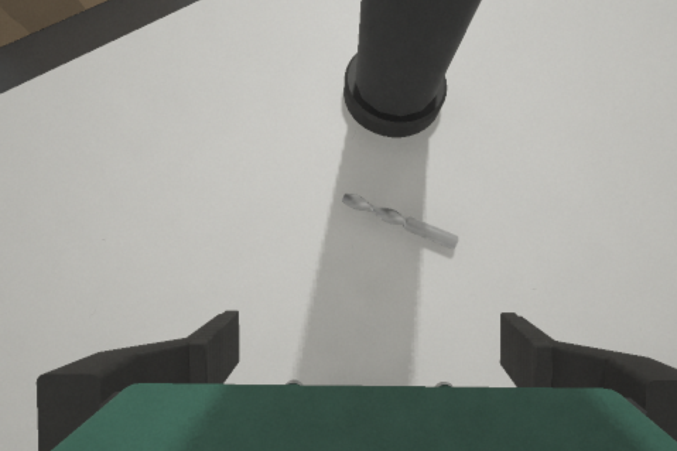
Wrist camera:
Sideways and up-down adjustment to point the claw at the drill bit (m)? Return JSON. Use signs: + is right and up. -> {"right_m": 0.029, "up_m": 0.028}
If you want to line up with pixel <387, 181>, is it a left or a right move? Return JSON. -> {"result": "right"}
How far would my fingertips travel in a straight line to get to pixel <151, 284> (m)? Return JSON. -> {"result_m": 0.189}
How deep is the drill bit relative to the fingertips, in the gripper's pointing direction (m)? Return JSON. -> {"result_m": 0.132}
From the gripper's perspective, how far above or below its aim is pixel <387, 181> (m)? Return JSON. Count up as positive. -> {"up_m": 0.059}
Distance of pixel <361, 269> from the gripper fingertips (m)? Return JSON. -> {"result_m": 0.127}
